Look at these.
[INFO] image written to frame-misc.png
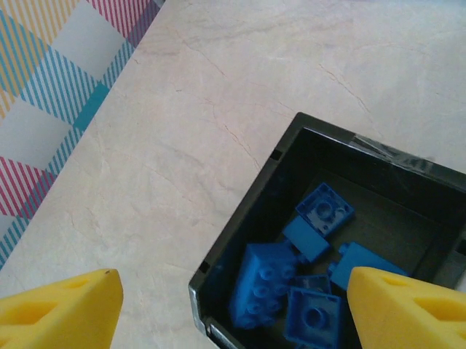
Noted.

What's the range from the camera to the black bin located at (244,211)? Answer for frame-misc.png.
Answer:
It's 19.4 centimetres away.
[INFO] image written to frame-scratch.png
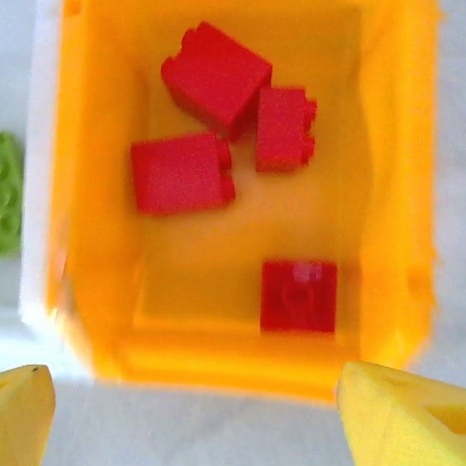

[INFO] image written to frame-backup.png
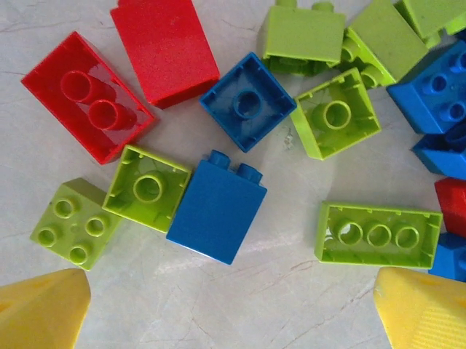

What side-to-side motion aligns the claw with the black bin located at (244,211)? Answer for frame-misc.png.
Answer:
My estimate is 0.8 centimetres right.
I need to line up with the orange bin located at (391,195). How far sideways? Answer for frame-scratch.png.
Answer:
6.6 centimetres right, approximately.
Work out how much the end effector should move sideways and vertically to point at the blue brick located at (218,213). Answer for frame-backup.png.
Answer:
You'd go 0.5 centimetres left and 0.3 centimetres up.
